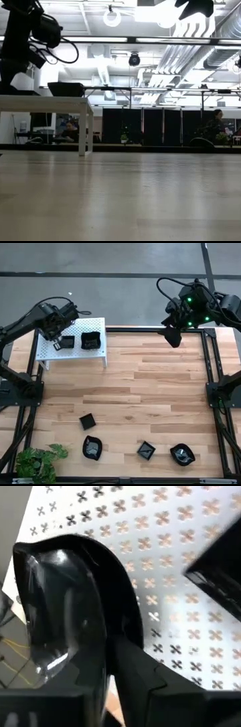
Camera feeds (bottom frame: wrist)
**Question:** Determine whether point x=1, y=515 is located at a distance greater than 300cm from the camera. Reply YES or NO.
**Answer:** NO

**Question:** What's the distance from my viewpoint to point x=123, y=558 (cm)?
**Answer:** 13.4cm

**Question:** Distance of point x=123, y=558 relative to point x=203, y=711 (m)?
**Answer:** 0.107m

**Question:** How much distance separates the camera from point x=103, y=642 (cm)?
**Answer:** 10.2cm

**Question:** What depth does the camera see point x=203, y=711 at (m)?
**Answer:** 0.039m

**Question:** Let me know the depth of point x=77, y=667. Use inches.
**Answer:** 2.7in

